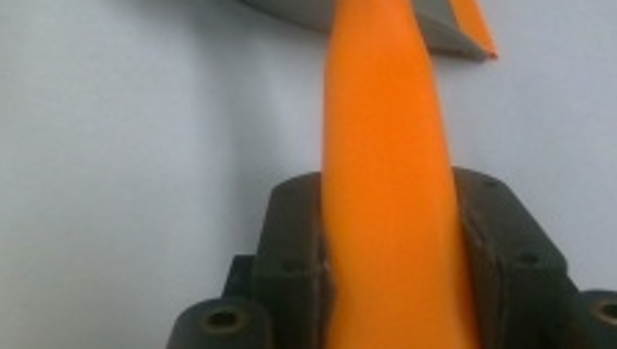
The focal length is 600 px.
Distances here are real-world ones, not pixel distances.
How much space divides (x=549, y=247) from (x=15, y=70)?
0.177 m

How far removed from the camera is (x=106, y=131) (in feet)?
0.602

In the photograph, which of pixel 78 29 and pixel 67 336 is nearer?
pixel 67 336

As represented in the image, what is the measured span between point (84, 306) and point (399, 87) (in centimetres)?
9.9

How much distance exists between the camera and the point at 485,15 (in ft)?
0.809

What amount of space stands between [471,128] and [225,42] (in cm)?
9.1

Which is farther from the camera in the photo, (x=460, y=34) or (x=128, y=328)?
(x=460, y=34)

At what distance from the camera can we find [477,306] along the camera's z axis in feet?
0.263

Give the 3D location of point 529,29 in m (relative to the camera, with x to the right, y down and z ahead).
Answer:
(0.091, -0.060, 0.244)

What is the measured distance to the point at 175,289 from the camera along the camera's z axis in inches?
6.04

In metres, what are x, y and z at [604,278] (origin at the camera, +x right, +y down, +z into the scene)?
(0.086, 0.030, 0.171)

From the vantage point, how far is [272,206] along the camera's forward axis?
95mm

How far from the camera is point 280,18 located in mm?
225

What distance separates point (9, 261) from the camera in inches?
6.03

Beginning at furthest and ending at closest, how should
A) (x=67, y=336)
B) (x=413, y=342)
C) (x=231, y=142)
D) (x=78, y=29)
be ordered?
(x=78, y=29) → (x=231, y=142) → (x=67, y=336) → (x=413, y=342)

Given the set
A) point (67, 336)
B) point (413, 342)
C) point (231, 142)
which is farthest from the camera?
point (231, 142)

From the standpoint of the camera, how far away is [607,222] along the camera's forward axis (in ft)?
0.604

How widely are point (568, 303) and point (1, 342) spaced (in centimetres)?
12.5

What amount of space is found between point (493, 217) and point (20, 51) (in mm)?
173

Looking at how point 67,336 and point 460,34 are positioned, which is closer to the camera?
point 67,336

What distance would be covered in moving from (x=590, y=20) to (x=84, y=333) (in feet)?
0.760

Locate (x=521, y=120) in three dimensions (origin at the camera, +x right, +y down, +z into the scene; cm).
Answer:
(7.5, -1.9, 20.9)

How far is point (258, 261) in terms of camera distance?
0.079 meters
